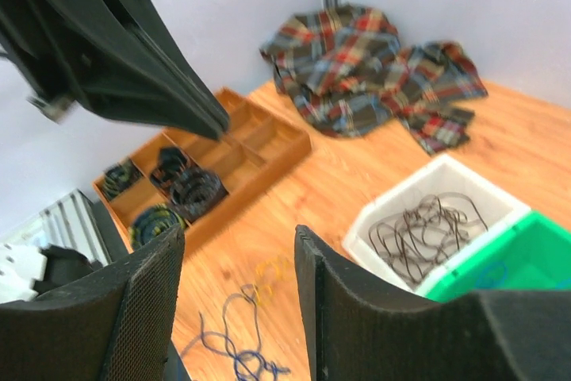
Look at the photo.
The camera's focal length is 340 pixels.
- I need to center on the green bin near (535, 258). Shift left or right?
- right
- Tell me how far into the scene the green bin near (535, 258) sits, measured from the camera.
- about 15.8 inches
